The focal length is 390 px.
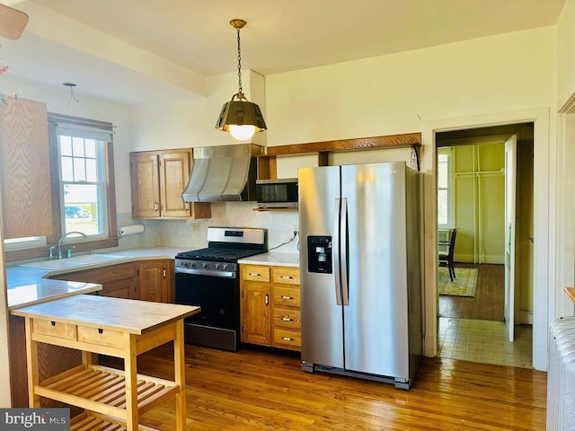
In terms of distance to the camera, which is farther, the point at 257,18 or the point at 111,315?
the point at 257,18

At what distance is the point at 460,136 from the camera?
4512 millimetres

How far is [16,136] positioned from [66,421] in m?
1.63

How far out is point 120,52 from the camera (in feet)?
10.3

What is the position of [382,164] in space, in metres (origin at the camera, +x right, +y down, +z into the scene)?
(0.71, -0.38, 2.93)

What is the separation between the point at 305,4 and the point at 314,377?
2.80 metres

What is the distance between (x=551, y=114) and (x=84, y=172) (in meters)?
4.36

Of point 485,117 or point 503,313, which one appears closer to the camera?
point 485,117

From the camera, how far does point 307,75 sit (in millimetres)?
3941

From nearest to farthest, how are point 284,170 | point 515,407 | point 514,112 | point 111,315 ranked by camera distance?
point 111,315
point 515,407
point 514,112
point 284,170

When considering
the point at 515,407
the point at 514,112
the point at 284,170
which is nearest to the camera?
the point at 515,407

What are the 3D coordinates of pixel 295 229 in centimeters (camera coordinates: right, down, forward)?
(8, 15, 410)

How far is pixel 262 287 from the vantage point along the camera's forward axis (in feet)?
11.9

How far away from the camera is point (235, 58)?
3609mm

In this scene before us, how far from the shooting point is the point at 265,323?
12.0ft

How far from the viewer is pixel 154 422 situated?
2619 mm

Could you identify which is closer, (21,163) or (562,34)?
(21,163)

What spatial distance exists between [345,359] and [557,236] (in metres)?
1.93

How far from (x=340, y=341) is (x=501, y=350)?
1.66 meters

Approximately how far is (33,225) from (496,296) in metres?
5.66

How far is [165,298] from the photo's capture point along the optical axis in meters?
4.11

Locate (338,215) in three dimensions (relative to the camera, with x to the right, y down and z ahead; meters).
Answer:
(0.40, 0.00, 3.07)

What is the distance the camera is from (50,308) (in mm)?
2180
